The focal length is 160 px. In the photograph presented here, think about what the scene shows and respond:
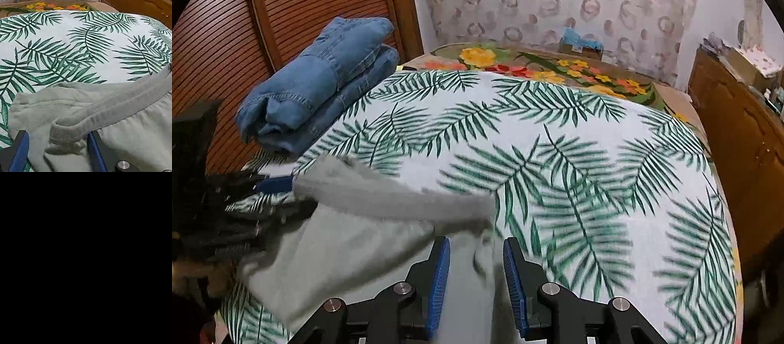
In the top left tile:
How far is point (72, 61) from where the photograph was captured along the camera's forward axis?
20.1cm

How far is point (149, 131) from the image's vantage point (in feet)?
0.36

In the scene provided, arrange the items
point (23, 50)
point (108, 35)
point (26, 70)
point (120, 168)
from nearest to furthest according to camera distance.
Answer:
1. point (120, 168)
2. point (26, 70)
3. point (23, 50)
4. point (108, 35)

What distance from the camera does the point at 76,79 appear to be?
7.06 inches

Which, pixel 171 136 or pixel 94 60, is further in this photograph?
pixel 94 60

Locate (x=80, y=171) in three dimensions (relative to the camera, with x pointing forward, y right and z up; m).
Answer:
(0.098, -0.002, -0.059)

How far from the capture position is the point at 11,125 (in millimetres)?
122

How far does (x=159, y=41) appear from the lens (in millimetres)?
309

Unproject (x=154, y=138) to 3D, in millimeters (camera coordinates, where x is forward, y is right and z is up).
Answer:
(109, 54, -39)

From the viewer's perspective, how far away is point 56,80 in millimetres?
173

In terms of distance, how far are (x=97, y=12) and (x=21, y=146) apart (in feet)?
1.08

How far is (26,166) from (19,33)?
0.688ft

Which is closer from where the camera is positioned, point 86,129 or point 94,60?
point 86,129

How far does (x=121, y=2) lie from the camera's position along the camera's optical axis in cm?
167.5

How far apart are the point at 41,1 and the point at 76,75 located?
123.0 cm

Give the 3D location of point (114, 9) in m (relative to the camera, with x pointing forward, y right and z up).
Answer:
(1.302, 0.277, 0.691)

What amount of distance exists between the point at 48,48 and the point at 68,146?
0.15 m

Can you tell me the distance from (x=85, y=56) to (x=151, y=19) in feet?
1.07

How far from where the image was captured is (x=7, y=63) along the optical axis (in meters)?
0.18

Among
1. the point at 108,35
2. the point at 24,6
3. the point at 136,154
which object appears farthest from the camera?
the point at 24,6

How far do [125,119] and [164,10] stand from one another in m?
1.52

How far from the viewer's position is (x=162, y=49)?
0.935ft
